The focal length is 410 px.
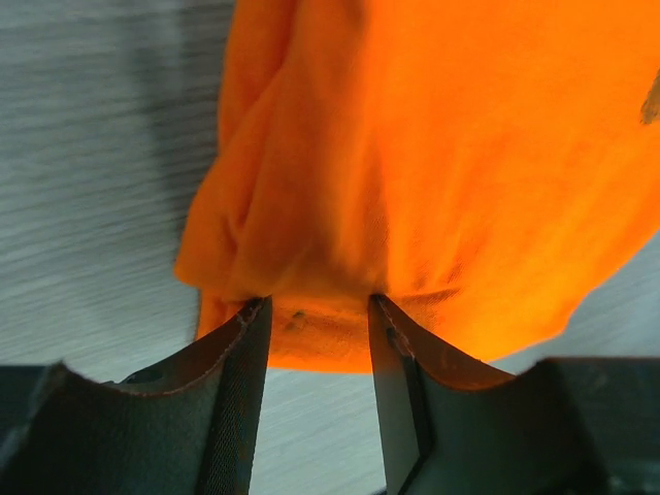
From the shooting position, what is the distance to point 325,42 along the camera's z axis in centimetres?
10.3

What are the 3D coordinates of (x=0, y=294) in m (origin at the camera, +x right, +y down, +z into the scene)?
(-0.093, 0.013, 0.113)

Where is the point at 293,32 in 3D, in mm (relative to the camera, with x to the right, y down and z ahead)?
(-10, -55, 102)

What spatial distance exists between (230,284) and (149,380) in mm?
62

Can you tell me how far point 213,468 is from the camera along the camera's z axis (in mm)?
70

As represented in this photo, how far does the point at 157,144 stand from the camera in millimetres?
108

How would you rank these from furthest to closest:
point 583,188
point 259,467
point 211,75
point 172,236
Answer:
point 259,467
point 583,188
point 172,236
point 211,75

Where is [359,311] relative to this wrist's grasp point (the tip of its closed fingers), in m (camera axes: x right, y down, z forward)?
(0.014, 0.006, 0.007)

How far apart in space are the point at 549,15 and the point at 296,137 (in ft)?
0.272

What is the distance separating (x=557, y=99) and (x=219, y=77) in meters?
0.113

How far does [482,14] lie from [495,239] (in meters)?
0.084

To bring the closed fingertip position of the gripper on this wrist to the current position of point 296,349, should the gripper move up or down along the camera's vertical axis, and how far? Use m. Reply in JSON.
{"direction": "down", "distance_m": 0.020}

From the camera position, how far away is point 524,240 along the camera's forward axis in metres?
0.170

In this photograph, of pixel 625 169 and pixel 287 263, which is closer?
pixel 287 263

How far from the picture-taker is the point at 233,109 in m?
0.108

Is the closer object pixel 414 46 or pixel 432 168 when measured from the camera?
pixel 414 46

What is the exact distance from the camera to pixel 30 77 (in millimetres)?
89

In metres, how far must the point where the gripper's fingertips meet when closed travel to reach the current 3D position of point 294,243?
0.029

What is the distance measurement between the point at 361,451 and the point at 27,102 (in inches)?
9.91

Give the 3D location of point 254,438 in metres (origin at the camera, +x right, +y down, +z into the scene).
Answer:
(-0.021, 0.052, 0.110)

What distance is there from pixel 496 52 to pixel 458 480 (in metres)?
0.116

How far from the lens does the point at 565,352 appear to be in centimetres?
30.3

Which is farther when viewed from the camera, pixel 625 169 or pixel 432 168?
pixel 625 169

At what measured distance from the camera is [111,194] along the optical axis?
0.361ft

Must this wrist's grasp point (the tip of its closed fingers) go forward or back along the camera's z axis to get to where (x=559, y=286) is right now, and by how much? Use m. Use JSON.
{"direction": "forward", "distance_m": 0.049}

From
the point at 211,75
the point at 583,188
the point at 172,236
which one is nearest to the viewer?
the point at 211,75

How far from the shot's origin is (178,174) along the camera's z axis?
114 millimetres
